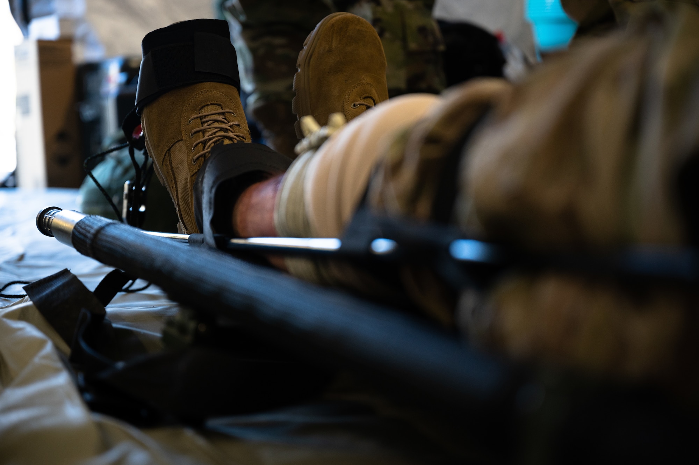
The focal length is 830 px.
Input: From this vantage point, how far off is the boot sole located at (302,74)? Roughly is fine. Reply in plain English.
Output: The camera is 1.13 m from the boot sole located at (302,74).
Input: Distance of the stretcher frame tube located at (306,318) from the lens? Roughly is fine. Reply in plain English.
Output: Roughly 0.62 m from the viewpoint.
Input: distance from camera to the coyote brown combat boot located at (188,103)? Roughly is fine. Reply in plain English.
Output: Estimated at 1.06 m.
